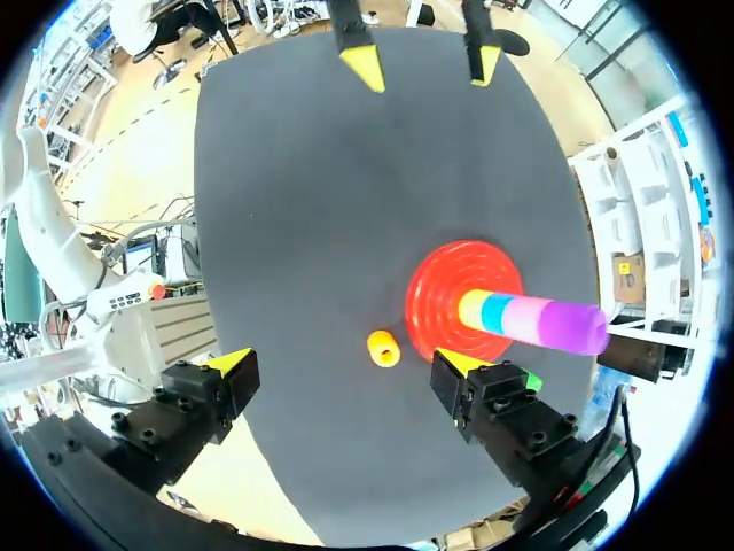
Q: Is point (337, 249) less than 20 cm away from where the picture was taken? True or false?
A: False
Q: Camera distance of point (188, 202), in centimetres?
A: I'd say 103.2 cm.
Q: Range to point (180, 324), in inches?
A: Depth: 17.5 in.
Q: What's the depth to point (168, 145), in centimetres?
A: Roughly 104.8 cm from the viewpoint.
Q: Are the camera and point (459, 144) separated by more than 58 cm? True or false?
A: False
